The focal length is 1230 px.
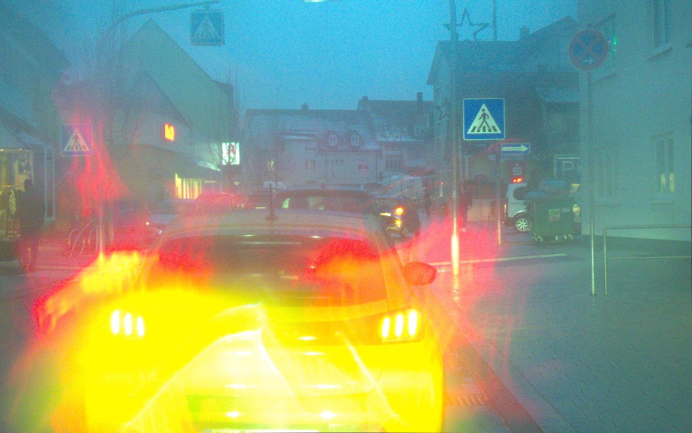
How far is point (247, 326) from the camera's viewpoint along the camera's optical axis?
537cm

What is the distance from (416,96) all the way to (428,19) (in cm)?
138

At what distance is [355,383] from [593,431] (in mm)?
3027

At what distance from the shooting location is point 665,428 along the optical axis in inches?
307

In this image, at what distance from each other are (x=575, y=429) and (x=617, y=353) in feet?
11.8

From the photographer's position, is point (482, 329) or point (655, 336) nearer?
point (655, 336)

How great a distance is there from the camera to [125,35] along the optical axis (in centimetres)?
3339

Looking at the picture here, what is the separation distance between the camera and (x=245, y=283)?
5.68m

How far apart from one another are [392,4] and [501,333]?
1011 cm

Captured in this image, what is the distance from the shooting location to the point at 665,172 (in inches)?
935

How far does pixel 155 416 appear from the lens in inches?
210

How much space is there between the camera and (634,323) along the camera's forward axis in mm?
13530

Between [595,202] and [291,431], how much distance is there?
2456 cm

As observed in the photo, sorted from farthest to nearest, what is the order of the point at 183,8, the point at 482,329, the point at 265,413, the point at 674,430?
the point at 183,8 → the point at 482,329 → the point at 674,430 → the point at 265,413

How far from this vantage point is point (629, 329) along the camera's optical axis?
13.1 meters

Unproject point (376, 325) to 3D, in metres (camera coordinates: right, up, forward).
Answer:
(0.14, -0.50, 5.45)

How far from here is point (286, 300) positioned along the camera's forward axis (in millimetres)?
5442

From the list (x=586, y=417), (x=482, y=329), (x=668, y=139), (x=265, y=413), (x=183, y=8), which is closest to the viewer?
(x=265, y=413)

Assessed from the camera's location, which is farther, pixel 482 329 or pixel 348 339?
pixel 482 329

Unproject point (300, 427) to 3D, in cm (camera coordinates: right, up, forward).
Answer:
(-19, -91, 528)

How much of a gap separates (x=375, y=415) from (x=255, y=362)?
0.57 metres

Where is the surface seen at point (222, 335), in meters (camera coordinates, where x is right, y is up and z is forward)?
(-0.53, -0.53, 5.39)

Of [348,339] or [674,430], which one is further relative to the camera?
[674,430]
